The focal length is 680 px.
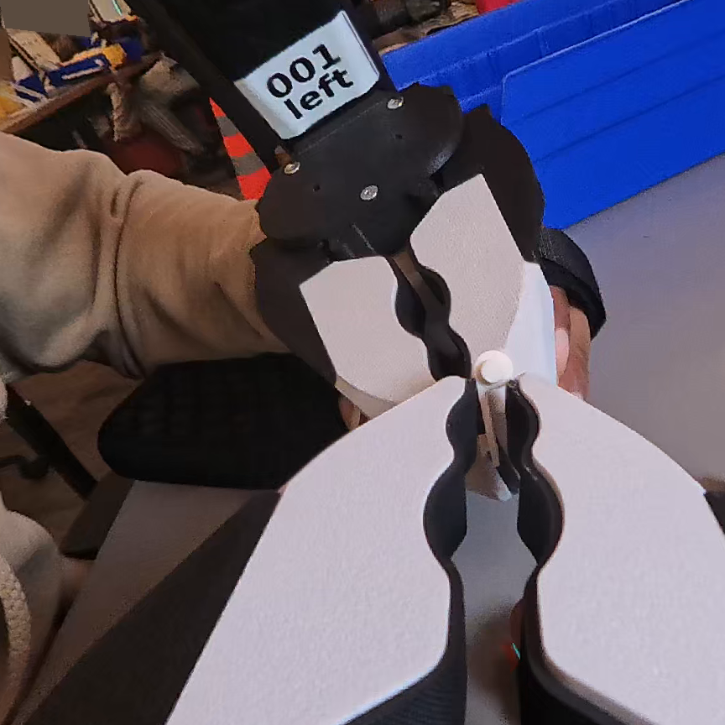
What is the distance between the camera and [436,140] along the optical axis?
20.8 centimetres

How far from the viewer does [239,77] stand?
0.710ft

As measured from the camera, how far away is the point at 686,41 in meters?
0.39

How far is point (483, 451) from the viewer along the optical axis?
144 millimetres

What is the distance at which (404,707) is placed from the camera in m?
0.07

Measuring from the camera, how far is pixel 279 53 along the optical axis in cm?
21.4

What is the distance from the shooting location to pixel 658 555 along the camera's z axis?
0.08 meters

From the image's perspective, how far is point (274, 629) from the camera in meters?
0.08

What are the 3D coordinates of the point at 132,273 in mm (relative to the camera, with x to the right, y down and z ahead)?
(-114, -44, 400)

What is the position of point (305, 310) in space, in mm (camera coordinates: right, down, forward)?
(-13, -13, 201)

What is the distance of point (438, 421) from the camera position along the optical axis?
4.33 inches
